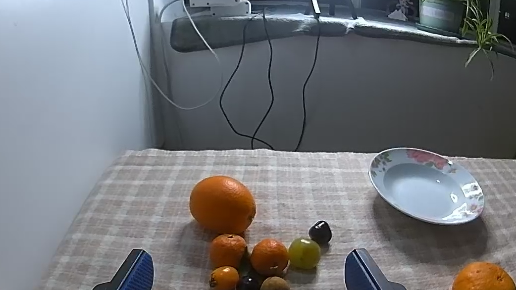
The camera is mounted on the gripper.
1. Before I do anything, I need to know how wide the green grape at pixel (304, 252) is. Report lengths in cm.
3 cm.
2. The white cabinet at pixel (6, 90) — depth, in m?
0.24 m.
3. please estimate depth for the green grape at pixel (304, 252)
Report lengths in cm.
29 cm.
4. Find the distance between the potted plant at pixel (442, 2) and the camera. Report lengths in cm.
61 cm.
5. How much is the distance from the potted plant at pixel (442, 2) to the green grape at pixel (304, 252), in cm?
78 cm.
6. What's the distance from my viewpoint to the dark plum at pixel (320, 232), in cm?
33 cm.
